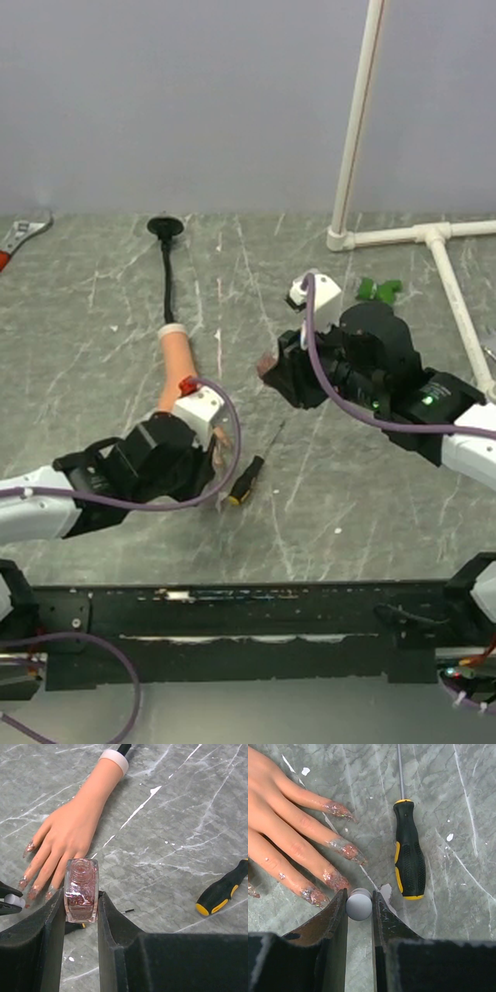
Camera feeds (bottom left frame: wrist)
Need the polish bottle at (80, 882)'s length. 0.042 metres
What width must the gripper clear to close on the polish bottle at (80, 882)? 0.021 metres
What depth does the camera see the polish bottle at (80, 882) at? 0.135 metres
